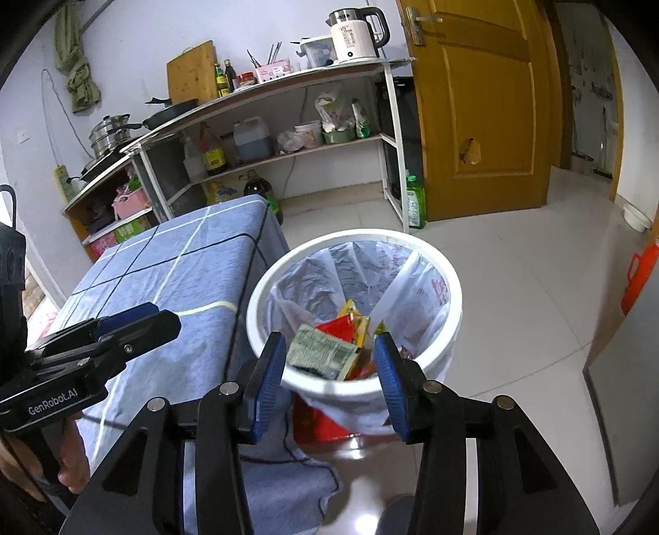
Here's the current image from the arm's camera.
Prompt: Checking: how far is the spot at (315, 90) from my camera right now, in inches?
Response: ~40.0 inches

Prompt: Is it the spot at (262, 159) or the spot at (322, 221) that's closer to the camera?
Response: the spot at (262, 159)

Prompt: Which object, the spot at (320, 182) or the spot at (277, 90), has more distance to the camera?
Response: the spot at (320, 182)

